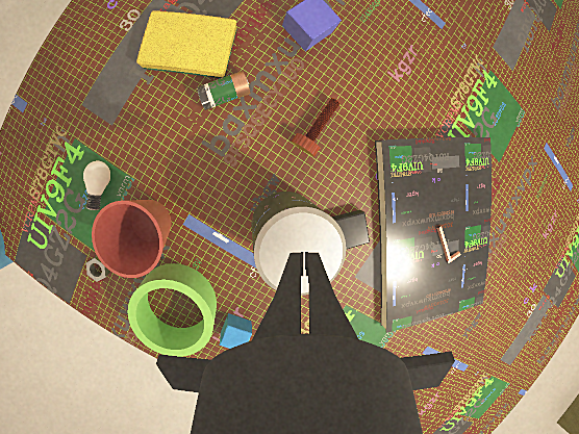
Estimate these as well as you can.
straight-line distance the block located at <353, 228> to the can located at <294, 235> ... 12 cm.
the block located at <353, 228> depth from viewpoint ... 34 cm.
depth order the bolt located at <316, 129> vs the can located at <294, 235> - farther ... The bolt.
